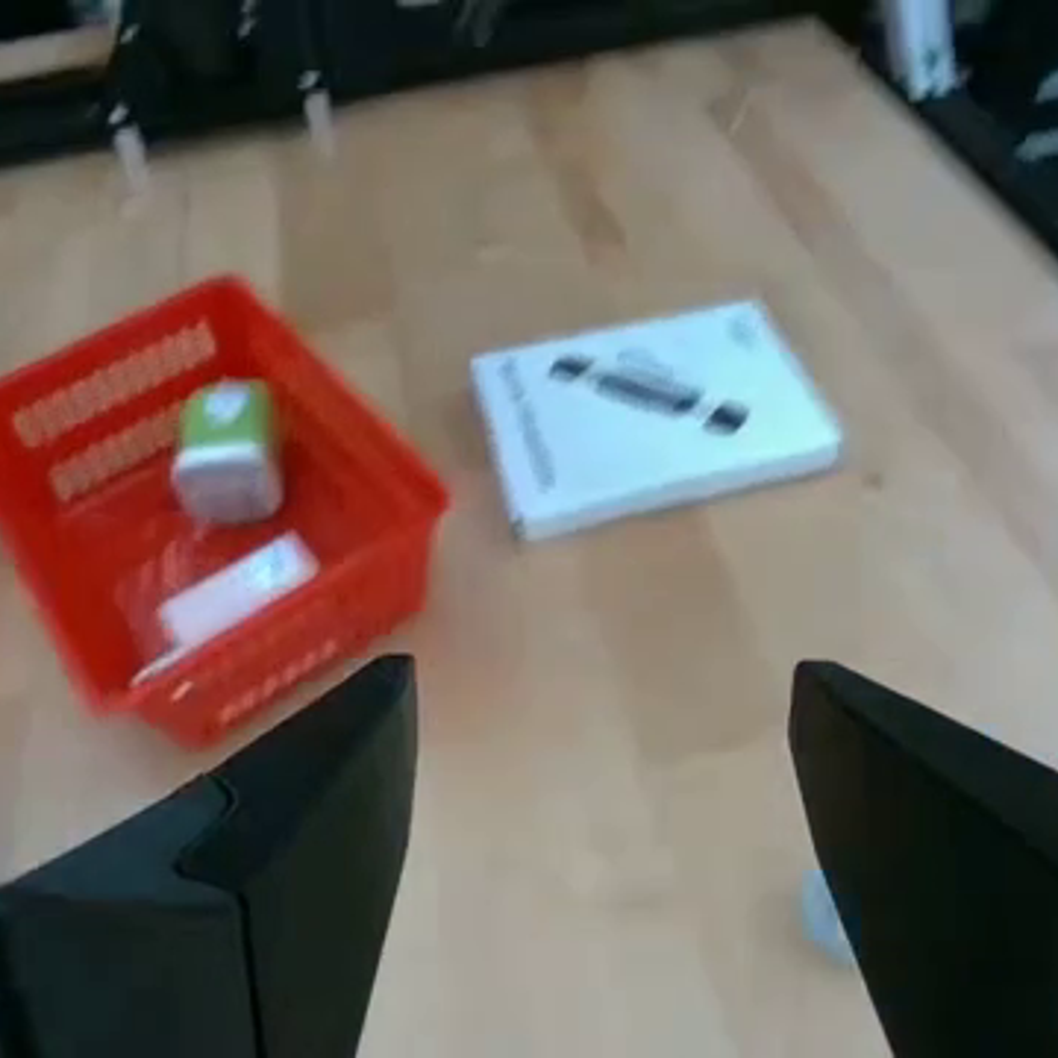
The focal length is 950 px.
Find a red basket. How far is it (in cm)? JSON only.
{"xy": [63, 430], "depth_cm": 34.5}
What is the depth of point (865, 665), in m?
0.290
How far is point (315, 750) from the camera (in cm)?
8.0
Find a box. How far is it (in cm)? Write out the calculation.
Position in the image: (656, 412)
Opposite edges: (496, 451), (804, 376)
Size in the image = sqrt((804 - 496)**2 + (451 - 376)**2) = 317 px
True size ~ 11.7 cm
Distance = focal length * true size / size in the image = 950 * 11.7 / 317 = 35.1 cm
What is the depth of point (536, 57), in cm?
56.0
